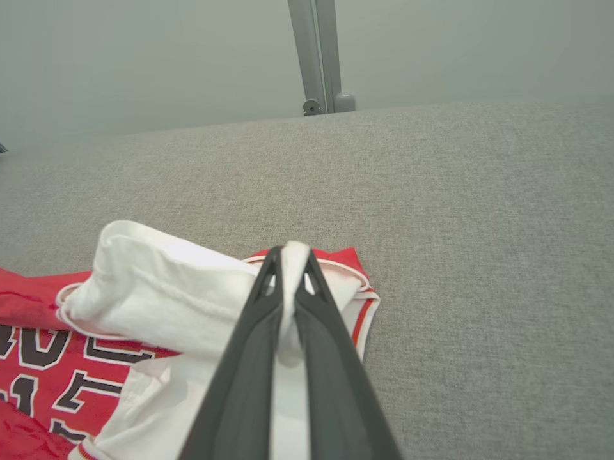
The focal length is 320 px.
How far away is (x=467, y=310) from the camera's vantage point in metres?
0.192

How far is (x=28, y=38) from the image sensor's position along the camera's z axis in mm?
595

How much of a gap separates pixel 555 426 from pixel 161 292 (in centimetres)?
19.2

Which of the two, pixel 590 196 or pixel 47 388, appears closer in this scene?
pixel 47 388

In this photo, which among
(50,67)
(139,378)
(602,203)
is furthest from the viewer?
(50,67)

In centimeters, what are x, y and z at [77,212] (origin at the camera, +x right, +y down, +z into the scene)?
(-24.1, -1.8, 30.6)

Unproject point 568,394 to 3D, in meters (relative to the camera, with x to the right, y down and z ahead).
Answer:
(0.128, 0.081, 0.161)

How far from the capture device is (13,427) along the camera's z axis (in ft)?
0.563

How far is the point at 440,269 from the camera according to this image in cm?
21.1

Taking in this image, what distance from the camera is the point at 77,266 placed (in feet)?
0.837

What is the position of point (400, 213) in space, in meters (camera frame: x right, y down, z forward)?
(0.069, -0.012, 0.244)

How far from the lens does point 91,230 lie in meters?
0.282

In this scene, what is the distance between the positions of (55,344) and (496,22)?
696mm

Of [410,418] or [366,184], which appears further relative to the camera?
[366,184]

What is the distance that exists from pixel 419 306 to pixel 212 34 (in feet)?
1.973

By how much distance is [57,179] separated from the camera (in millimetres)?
361

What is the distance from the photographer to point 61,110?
0.734 meters

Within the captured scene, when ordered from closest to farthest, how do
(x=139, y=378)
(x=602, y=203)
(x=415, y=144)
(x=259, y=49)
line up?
(x=139, y=378) → (x=602, y=203) → (x=415, y=144) → (x=259, y=49)

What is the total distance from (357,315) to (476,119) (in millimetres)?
249

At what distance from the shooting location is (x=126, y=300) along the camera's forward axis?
131mm

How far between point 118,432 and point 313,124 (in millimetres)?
329

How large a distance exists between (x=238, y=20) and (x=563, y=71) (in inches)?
21.90
